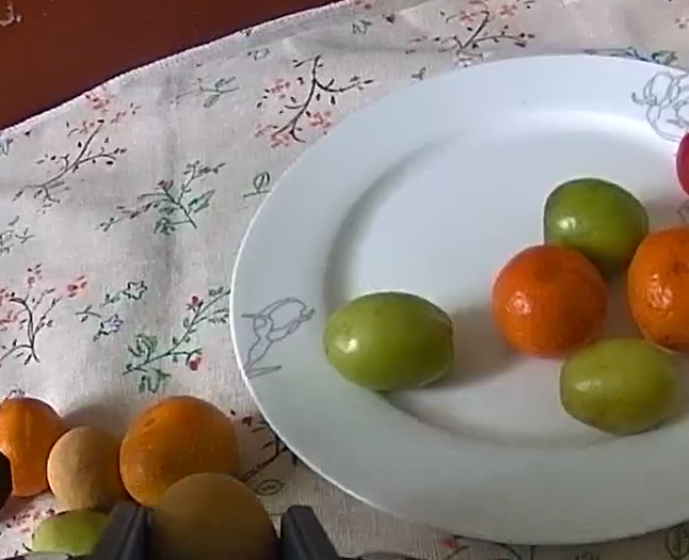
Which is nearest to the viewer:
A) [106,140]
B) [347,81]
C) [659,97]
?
[659,97]

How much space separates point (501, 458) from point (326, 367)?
0.061 meters

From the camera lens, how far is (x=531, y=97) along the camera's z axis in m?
0.302

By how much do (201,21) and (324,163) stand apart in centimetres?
14.7

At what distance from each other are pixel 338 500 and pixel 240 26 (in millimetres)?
275

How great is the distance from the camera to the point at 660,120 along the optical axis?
0.276 meters

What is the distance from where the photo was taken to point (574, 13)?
0.352 m

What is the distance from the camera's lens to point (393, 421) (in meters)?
0.217

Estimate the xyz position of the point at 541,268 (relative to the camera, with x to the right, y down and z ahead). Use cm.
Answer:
(5.4, -0.4, 21.4)

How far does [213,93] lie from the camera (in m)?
0.372

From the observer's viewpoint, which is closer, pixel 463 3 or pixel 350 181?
pixel 350 181

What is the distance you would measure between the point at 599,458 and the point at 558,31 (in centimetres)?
22.5

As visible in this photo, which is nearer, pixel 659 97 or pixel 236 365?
pixel 236 365

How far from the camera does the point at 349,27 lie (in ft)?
1.284

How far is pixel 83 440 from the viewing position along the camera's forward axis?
22.6 cm

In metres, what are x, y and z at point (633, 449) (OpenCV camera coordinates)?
(0.075, 0.042, 0.191)

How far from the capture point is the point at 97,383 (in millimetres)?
268

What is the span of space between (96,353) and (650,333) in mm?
188

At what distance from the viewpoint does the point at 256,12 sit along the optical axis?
397 mm

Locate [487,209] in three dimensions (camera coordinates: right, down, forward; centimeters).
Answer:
(5.0, -2.5, 27.4)

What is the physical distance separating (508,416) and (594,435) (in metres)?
0.025

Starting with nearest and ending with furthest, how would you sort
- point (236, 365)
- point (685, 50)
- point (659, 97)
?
point (236, 365) → point (659, 97) → point (685, 50)

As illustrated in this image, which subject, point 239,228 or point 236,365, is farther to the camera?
point 239,228
